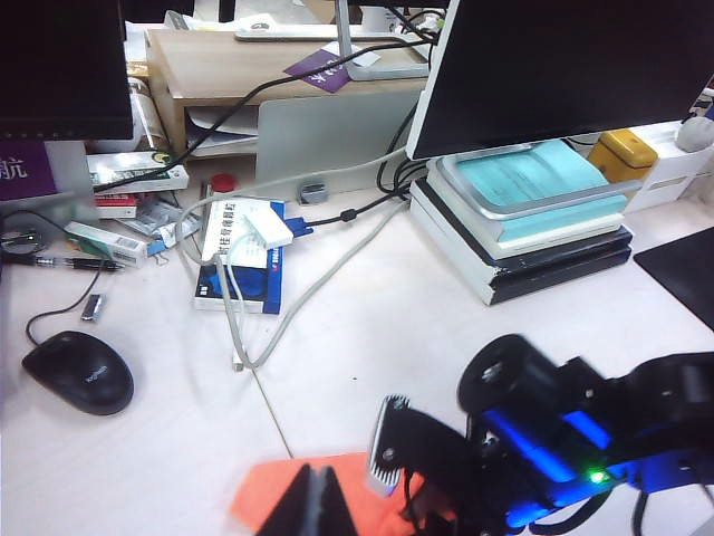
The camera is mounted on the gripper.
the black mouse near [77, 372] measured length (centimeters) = 10.6
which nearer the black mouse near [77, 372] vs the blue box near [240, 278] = black mouse
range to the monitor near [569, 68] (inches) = 22.9
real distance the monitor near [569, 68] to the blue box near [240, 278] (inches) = 17.8
